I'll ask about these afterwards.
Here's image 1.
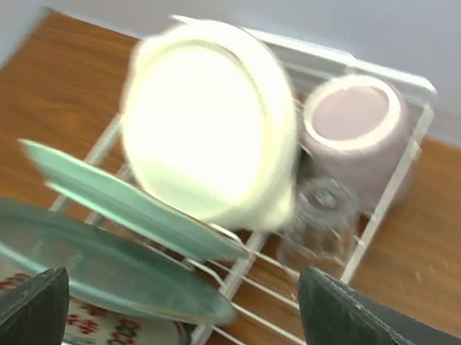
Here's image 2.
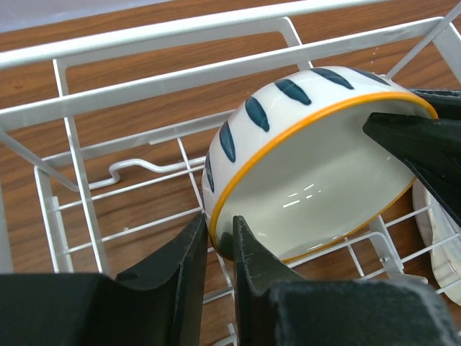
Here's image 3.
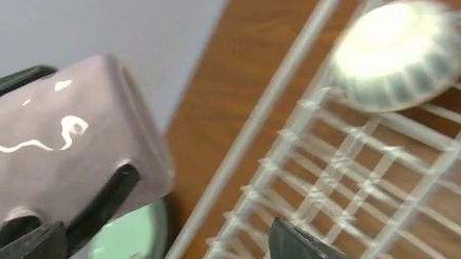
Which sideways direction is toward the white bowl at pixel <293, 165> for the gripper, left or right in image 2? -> right
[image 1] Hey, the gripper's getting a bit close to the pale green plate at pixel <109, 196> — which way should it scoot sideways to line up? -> left
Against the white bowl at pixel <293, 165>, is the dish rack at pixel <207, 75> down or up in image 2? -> up
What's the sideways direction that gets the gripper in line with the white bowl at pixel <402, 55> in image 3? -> right
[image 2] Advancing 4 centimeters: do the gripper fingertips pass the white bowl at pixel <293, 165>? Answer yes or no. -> Yes.
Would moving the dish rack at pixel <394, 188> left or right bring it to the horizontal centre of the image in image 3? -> left
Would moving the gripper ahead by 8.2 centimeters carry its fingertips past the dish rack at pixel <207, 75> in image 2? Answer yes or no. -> Yes.
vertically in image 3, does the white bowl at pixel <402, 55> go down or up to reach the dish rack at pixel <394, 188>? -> down
